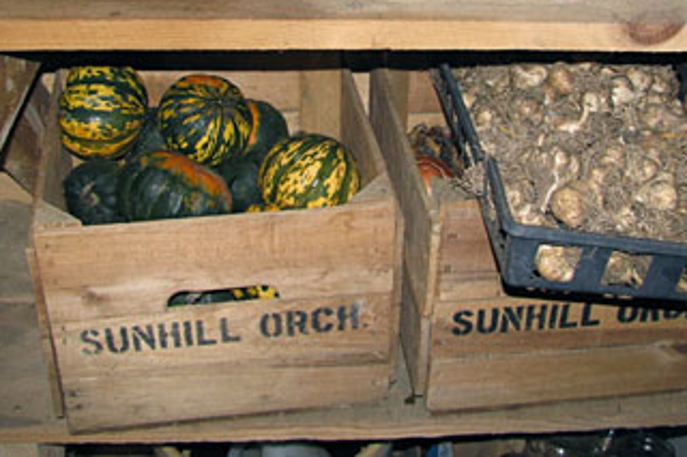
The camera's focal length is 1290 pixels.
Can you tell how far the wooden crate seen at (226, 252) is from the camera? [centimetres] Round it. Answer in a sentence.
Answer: In this image, the depth of the wooden crate seen at (226, 252) is roughly 150cm.
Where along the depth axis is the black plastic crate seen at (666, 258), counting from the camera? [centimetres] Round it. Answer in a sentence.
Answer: In this image, the depth of the black plastic crate seen at (666, 258) is roughly 142cm.
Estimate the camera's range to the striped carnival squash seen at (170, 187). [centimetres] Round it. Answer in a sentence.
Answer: The distance from the camera to the striped carnival squash seen at (170, 187) is 162cm.
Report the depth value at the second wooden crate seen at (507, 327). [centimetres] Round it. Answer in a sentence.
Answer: The second wooden crate seen at (507, 327) is at a depth of 161cm.
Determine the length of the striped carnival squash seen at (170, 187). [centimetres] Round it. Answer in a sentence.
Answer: Measured end to end, the striped carnival squash seen at (170, 187) is approximately 15cm.
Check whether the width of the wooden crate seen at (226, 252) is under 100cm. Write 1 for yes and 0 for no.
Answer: 1
